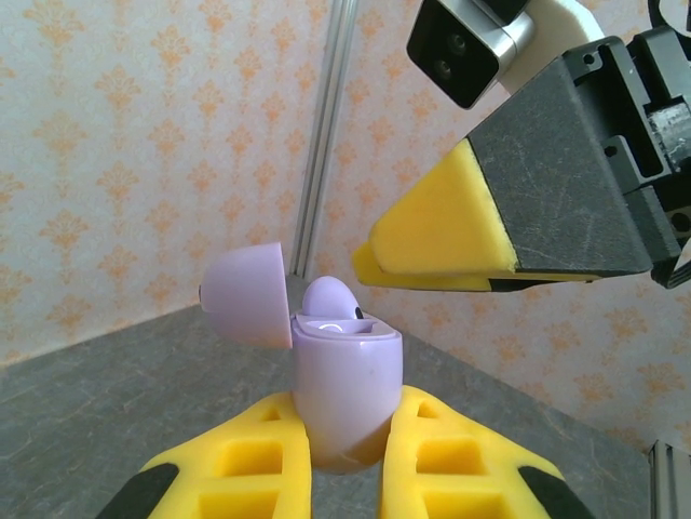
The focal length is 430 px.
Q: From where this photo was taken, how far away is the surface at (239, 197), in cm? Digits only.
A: 78.5
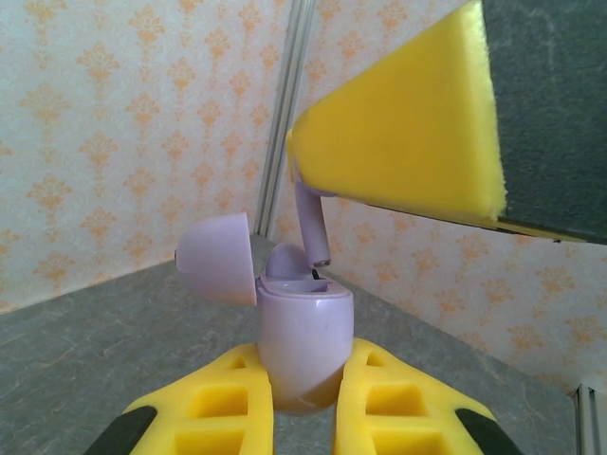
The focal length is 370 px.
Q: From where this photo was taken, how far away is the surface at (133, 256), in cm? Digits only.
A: 69.8
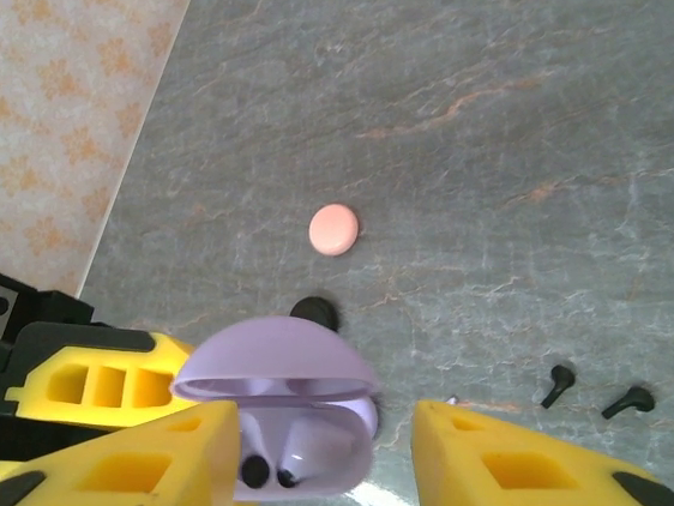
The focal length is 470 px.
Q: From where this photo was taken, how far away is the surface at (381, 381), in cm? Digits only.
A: 40.3
